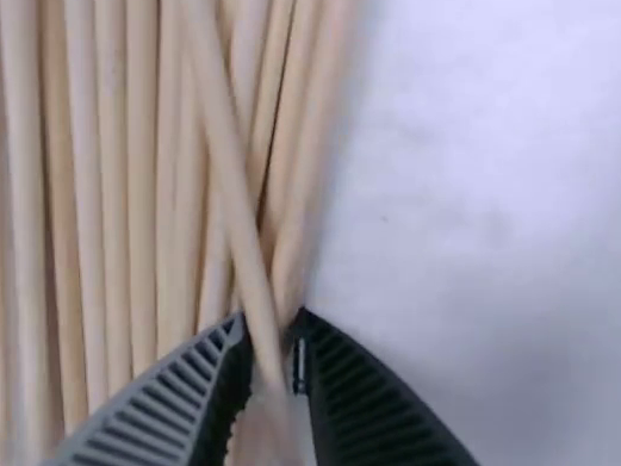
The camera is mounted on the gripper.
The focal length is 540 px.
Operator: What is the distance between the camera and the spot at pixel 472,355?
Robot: about 5.1 inches
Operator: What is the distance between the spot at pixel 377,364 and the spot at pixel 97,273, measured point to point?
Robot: about 2.9 inches
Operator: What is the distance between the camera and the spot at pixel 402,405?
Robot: about 4.8 inches
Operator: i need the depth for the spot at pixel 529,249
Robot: about 4.6 inches
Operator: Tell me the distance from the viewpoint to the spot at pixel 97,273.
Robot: about 5.4 inches
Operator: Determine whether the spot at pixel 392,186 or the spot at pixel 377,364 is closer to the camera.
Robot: the spot at pixel 392,186
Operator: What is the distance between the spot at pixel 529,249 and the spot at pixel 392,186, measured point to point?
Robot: about 1.3 inches
